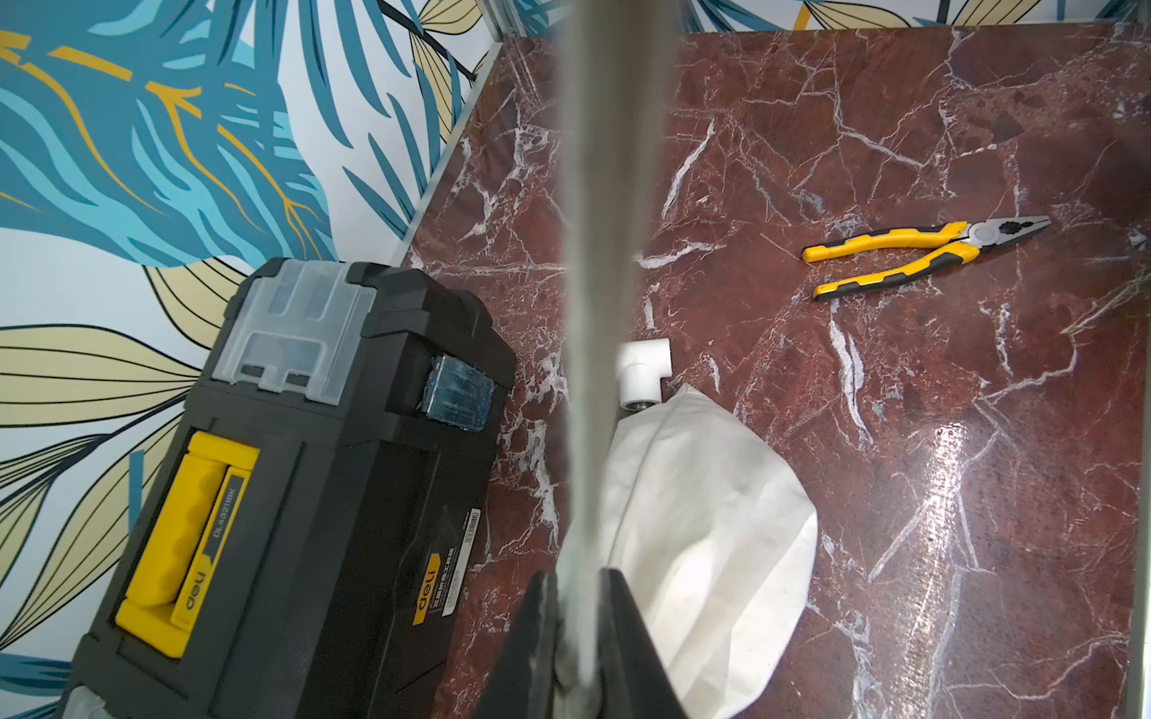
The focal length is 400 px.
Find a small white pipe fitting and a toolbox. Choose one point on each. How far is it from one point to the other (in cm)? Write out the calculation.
Small white pipe fitting: pixel (645, 358), depth ≈ 37.0 cm
Toolbox: pixel (282, 603), depth ≈ 23.7 cm
Offset in the image plane ≈ 27.3 cm
Depth offset = 37.0 - 23.7 = 13.3 cm
Distance = √(offset in the image plane² + depth offset²) = √(27.3² + 13.3²) = 30.4 cm
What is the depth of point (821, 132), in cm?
42.4
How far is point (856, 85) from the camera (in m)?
0.428
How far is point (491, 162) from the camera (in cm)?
54.8
